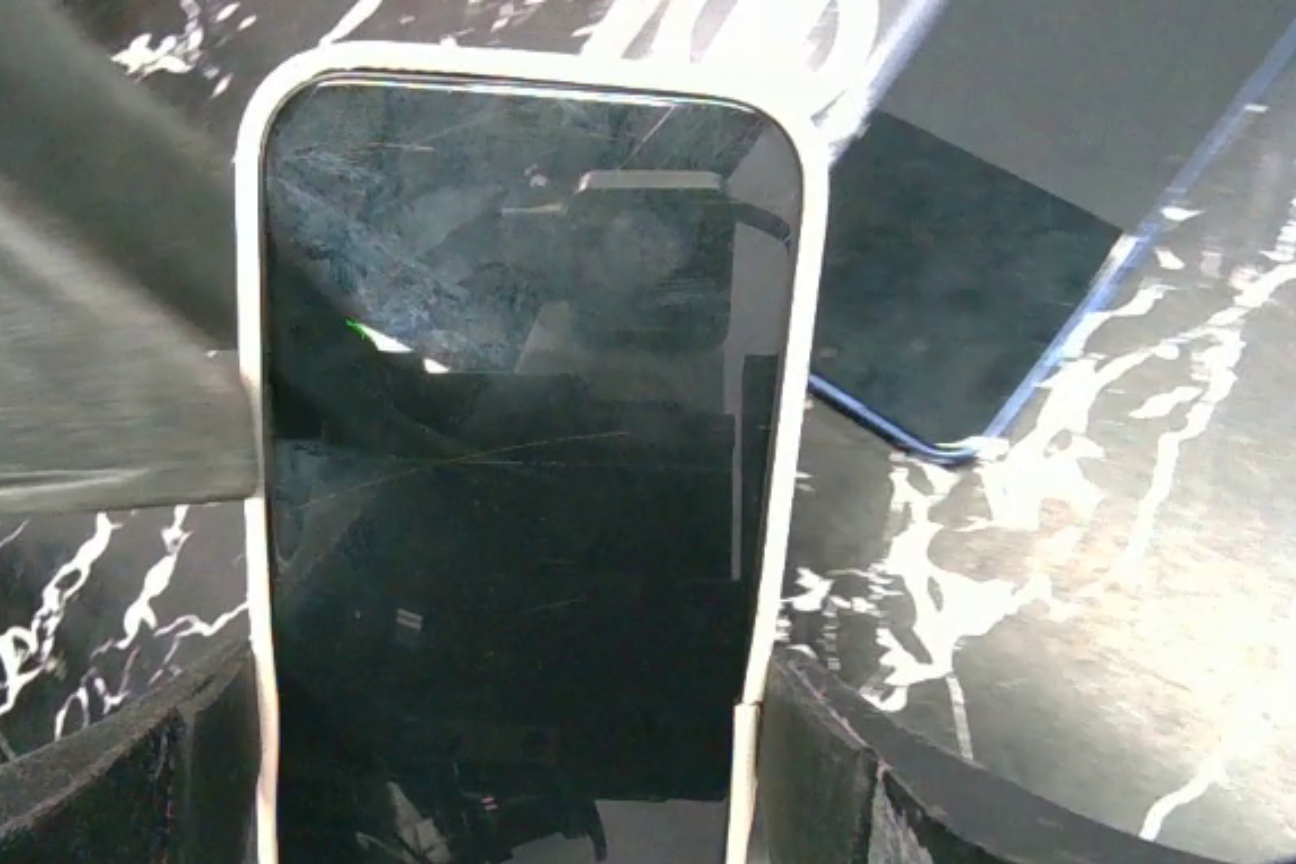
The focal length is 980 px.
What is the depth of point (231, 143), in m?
0.337
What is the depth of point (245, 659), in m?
0.134
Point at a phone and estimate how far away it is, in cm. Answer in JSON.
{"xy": [534, 220], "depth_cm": 12.4}
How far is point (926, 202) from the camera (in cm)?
23.0
